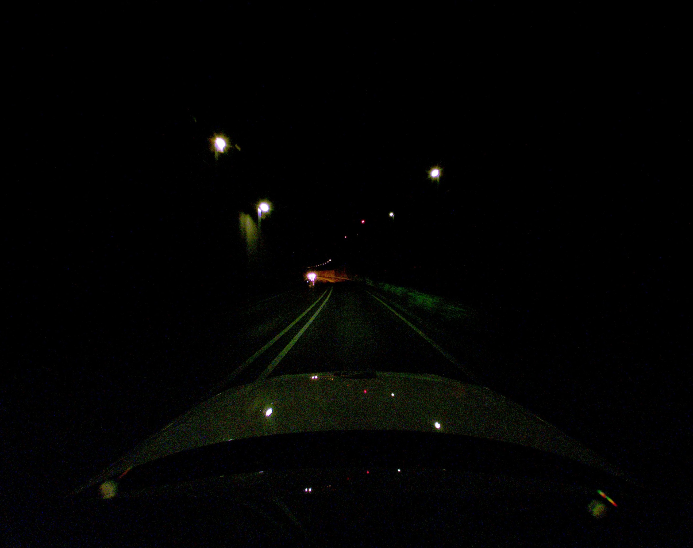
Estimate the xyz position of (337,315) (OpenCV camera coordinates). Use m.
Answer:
(-0.51, 1.51, 9.20)

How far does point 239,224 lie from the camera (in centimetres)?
1715

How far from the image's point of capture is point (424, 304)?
9.11 m

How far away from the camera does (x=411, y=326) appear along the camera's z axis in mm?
7351

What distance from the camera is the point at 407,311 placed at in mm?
9578

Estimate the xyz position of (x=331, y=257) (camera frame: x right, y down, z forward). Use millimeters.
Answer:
(-4176, -3208, 54908)

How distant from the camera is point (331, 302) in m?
13.7

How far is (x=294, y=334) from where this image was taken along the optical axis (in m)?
6.28

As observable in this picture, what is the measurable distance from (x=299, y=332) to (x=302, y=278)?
38.6 meters

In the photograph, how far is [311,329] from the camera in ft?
22.5

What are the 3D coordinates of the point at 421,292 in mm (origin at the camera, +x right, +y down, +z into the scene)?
(2638, 727, 9771)

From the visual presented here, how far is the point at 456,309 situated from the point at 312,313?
17.0 ft

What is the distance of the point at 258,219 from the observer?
2120 cm

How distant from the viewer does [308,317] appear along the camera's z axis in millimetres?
8766
